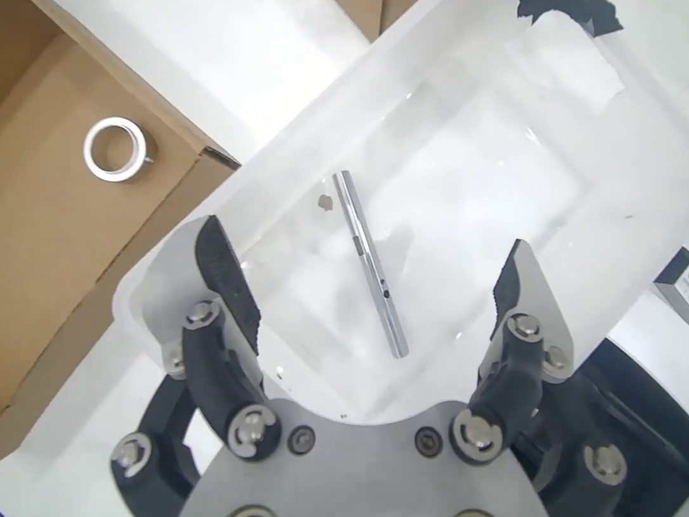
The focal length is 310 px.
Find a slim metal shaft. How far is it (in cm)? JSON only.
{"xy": [368, 263], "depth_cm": 24.2}
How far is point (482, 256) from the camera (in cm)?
25.0
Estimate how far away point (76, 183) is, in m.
0.25
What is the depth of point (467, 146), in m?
0.25
